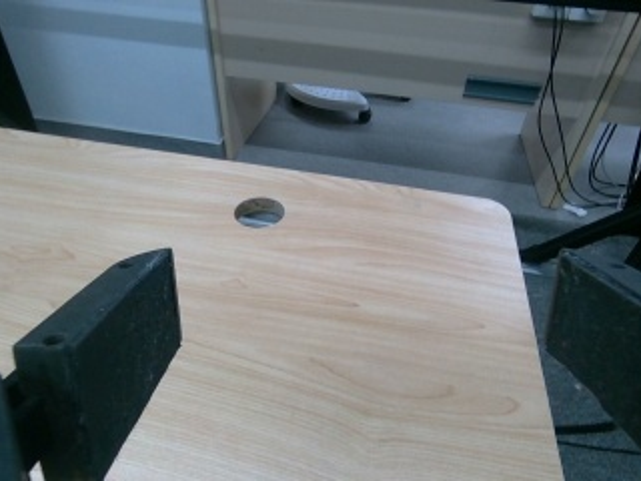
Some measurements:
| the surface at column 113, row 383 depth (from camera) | 7 cm. |
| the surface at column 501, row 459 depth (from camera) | 26 cm. |
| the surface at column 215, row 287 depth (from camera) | 35 cm. |
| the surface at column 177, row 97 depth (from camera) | 153 cm. |
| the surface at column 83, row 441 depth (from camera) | 6 cm. |
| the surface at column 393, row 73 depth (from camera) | 134 cm. |
